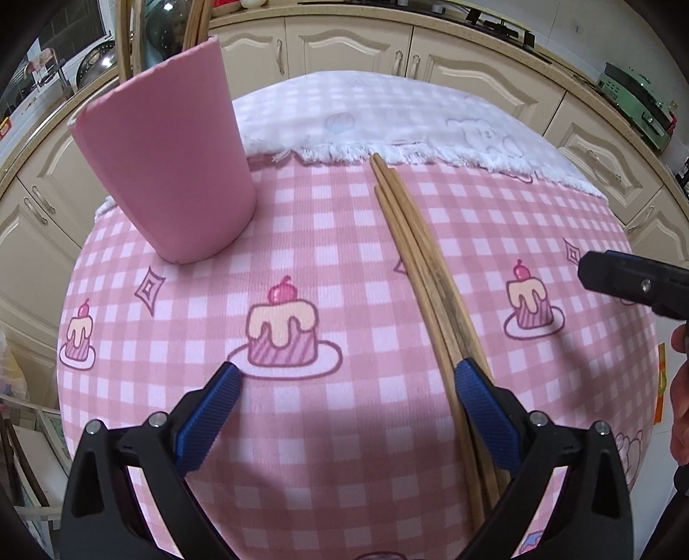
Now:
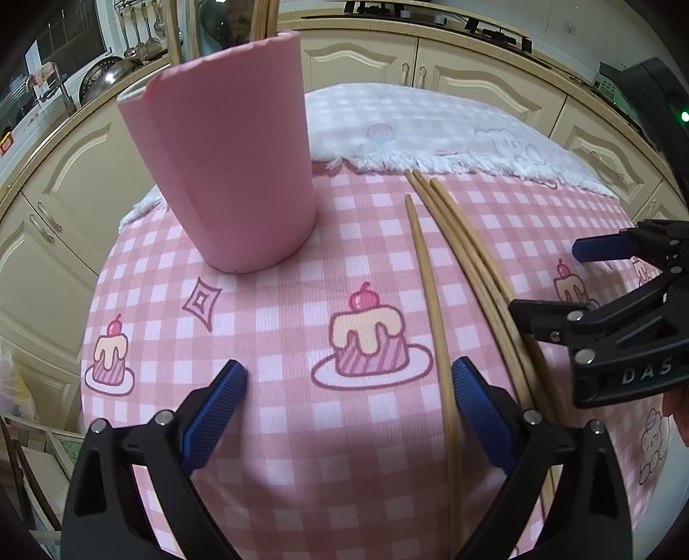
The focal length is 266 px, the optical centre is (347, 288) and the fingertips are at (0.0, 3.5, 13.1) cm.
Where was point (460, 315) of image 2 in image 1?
[380, 314]
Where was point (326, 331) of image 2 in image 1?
[243, 321]
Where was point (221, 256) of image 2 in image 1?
[163, 249]
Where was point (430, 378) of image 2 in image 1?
[337, 376]
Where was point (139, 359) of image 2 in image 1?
[99, 338]
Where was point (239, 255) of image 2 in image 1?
[177, 248]
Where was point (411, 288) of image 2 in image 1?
[331, 283]
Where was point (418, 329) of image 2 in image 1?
[331, 326]
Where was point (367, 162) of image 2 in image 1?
[313, 153]
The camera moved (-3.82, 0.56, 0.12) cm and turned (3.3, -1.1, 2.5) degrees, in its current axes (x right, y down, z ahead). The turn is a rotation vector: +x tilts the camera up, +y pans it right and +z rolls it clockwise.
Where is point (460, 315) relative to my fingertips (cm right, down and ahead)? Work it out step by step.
In image 1: (380, 314)
Lens distortion: too large to triangulate
Depth ~ 12.7 cm
Right of the camera ~ 5.8 cm
Down from the camera ~ 1.4 cm
Offset = (right, down, depth) - fingertips = (5.8, 1.4, 12.7) - (0.0, 3.5, 13.1) = (5.8, -2.1, -0.4) cm
Is that point where the fingertips would close? no
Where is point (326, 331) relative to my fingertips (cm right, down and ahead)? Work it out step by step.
In image 1: (243, 321)
Lens distortion: too large to triangulate
Depth ~ 12.3 cm
Right of the camera = (x - centre x) * depth / focal length = (326 - 347) * 12.3 / 266 = -1.0 cm
Down from the camera = (y - centre y) * depth / focal length = (331 - 288) * 12.3 / 266 = 2.0 cm
Offset = (right, down, depth) - fingertips = (-1.0, 2.0, 12.3) - (0.0, 3.5, 13.1) = (-1.0, -1.5, -0.8) cm
Is that point where the fingertips would close? maybe
